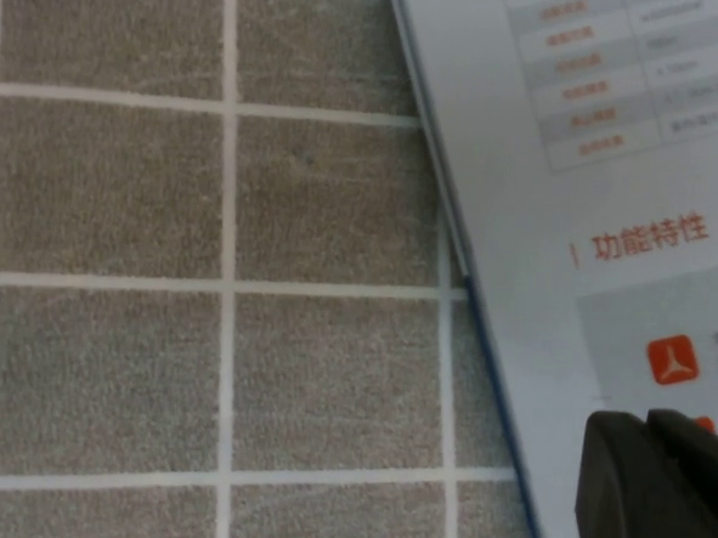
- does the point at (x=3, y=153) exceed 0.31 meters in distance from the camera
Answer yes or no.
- No
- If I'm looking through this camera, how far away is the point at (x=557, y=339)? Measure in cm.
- Approx. 20.7 centimeters
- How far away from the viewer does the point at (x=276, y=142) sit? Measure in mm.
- Approx. 203 millimeters
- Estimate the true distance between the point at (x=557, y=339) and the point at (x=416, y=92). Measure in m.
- Approx. 0.081 meters
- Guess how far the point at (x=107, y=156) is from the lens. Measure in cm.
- Approx. 19.3 centimeters
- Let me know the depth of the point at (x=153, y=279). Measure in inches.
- Approx. 7.5 inches
